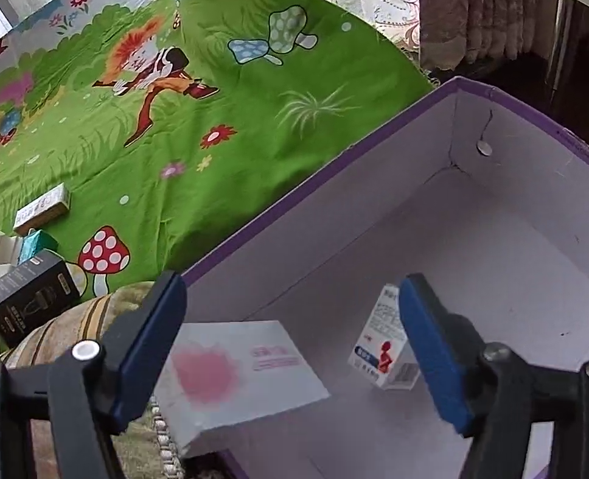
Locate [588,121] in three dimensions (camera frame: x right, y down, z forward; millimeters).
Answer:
(1010, -352, 943)

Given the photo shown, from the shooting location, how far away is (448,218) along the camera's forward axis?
34.0 centimetres

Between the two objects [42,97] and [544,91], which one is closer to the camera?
[42,97]

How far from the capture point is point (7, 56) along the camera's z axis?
502mm

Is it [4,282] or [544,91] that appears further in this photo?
[544,91]

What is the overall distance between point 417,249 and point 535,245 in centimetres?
11.8

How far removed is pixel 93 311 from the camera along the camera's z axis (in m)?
0.226

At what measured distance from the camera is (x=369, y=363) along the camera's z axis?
0.768 feet

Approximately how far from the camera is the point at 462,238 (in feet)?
1.076

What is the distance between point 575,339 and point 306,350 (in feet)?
0.787

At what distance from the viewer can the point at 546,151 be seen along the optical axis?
25.1 cm

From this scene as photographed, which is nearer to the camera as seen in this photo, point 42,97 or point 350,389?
point 350,389

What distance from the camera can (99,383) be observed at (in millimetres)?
70

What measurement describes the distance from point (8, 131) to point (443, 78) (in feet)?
3.715

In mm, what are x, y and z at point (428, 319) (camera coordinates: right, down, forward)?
(34, 21, 91)

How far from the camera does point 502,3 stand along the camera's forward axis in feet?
2.524

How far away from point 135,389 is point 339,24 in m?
0.349

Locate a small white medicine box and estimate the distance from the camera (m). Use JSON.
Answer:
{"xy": [383, 341], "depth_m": 0.229}

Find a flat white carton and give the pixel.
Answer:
(240, 372)
